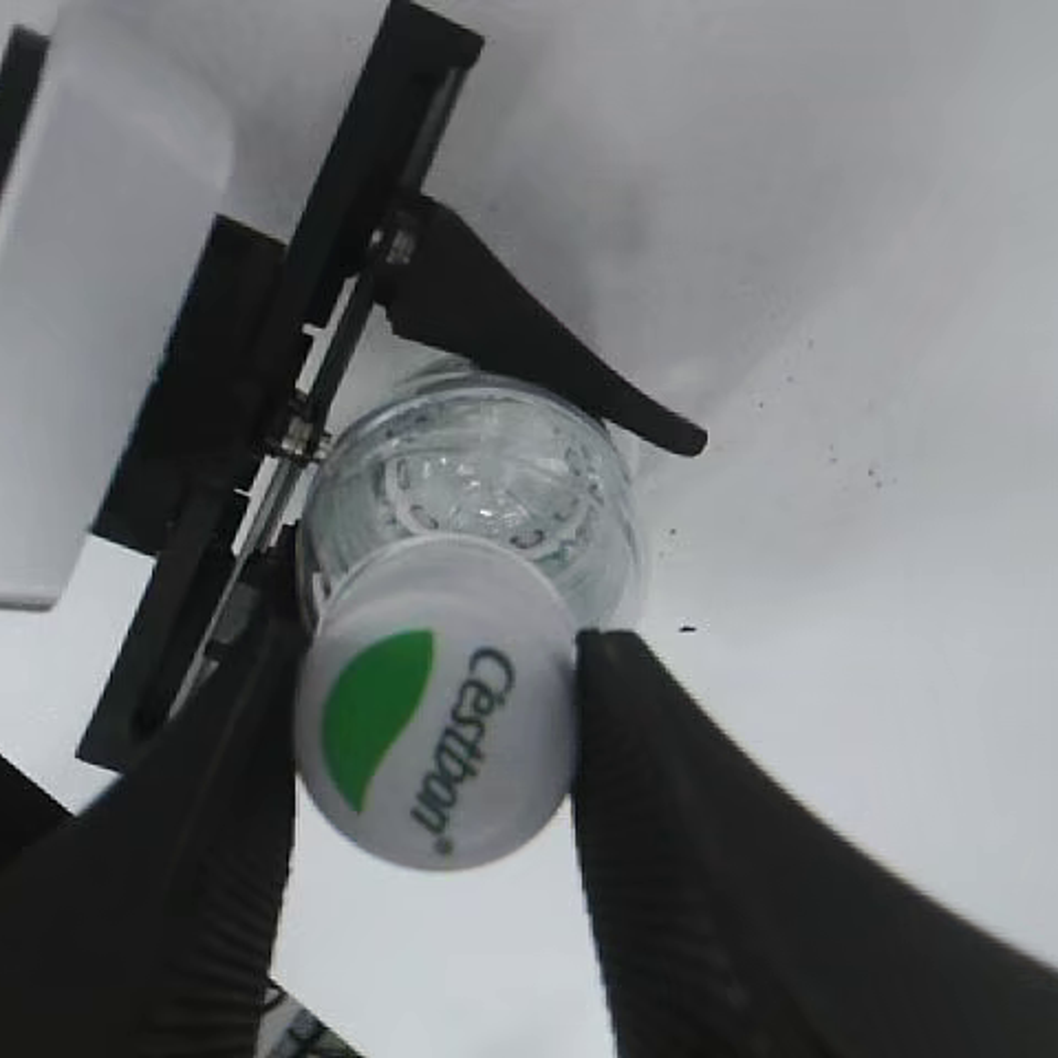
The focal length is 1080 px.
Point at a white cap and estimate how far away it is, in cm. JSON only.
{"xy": [437, 710], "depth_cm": 11.0}
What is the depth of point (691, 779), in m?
0.086
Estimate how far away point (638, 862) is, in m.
0.093
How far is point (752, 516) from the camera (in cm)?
27.8
